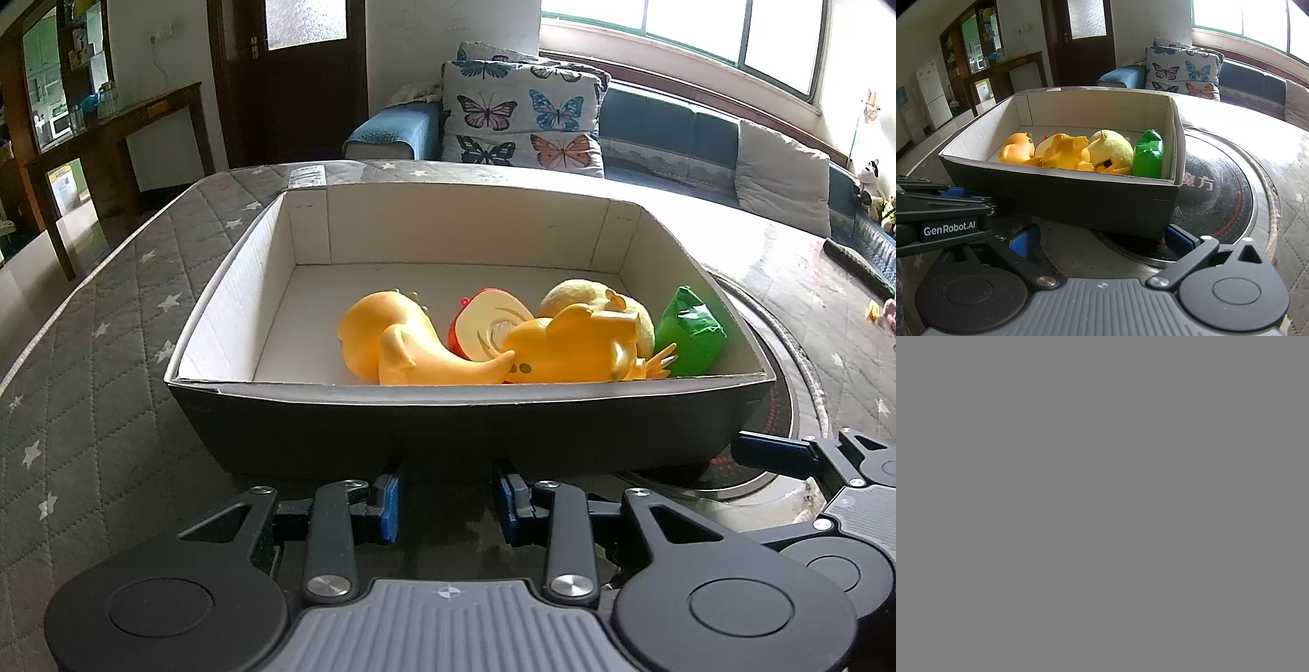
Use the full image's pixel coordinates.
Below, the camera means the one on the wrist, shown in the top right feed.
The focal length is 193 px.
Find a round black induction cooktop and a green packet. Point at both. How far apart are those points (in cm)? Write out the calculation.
Round black induction cooktop: pixel (1224, 196), depth: about 19.5 cm
Green packet: pixel (1147, 154), depth: about 14.8 cm
Difference across the image: about 11.4 cm
Depth difference = 19.5 - 14.8 = 4.7 cm
Straight-line distance = sqrt(difference across the image^2 + depth difference^2) = sqrt(11.4^2 + 4.7^2) = 12.3 cm
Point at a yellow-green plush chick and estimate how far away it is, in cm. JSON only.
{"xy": [1112, 149], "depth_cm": 17.7}
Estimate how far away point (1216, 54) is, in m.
1.09
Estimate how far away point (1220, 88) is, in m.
1.30
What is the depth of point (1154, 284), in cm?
5.6
